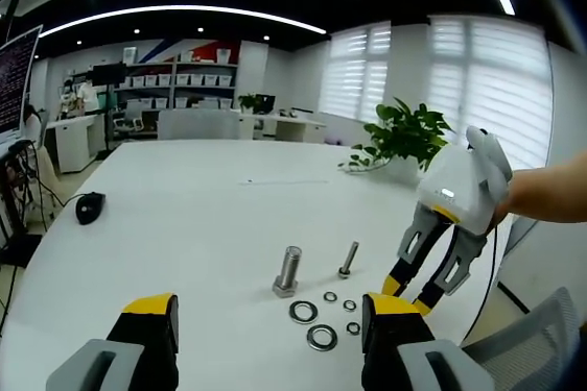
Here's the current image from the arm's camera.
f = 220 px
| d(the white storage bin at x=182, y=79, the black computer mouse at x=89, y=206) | 5237 millimeters |
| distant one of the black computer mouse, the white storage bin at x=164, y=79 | The white storage bin |
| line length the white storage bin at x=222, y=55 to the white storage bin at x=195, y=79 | 962 millimeters |
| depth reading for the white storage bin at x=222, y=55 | 4588 millimeters |
